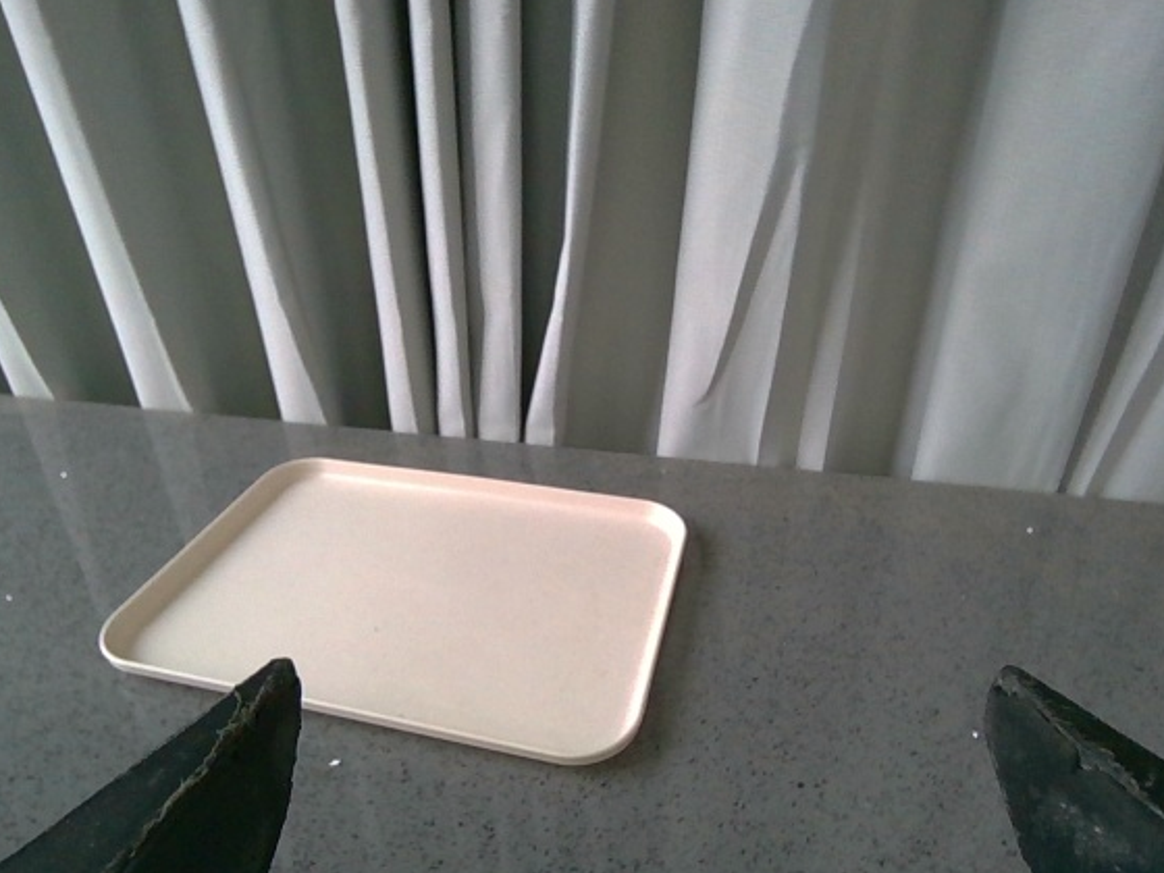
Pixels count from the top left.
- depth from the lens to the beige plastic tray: 480mm
